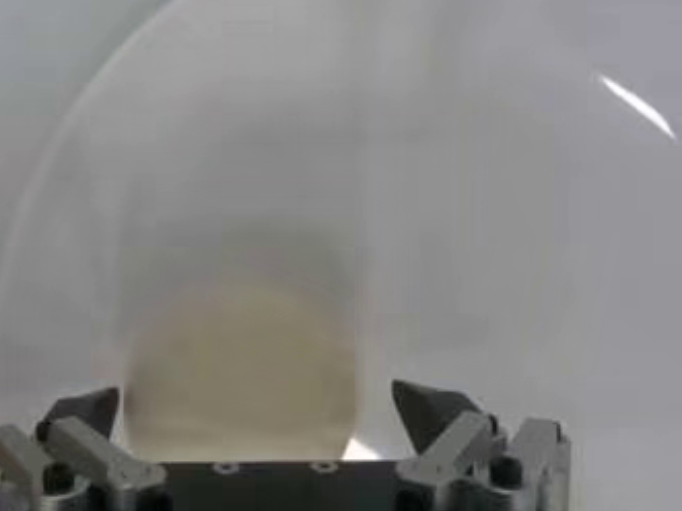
Operator: Please verify whether the lens is less than 9.1 cm from the surface at (137, 174). Answer yes or no.
Robot: No.
Operator: distance from camera to the bun at (246, 369), in centimetres?
Robot: Approx. 24.3 cm.
Operator: Quick check: how far is the bun at (246, 369) from the surface at (198, 21), in centimetres?
Robot: Approx. 12.1 cm.
Operator: What's the front-to-back distance from the surface at (198, 21) to the surface at (559, 326), relative to the camera, in centimetres?
Robot: Approx. 5.1 cm.
